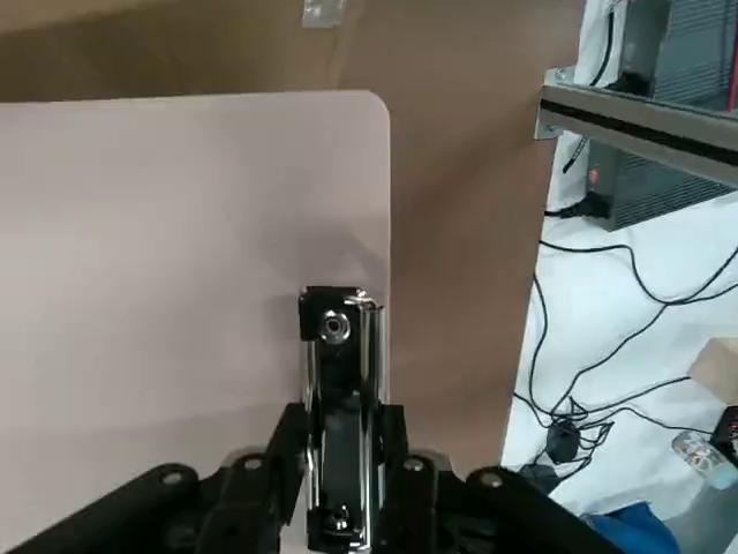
Estimate depth: point x=126, y=195. I need it in meters.
0.148 m.
Measured from the camera, is point x=432, y=281 farther than point x=557, y=329? Reply YES or NO.
NO.
Camera-to-point x=166, y=122 range? I need it in meters.
0.142 m.
What is the depth value of point x=144, y=212? I need it in meters.
0.150 m.
Estimate the true distance between point x=13, y=169 and point x=144, y=212. I need it in meters.
0.045 m.
What's the distance from my viewpoint to point x=650, y=264? I need it in meters.
0.718 m.
What's the z-distance of point x=13, y=169 from the camera? I need it in meters.
0.147 m.
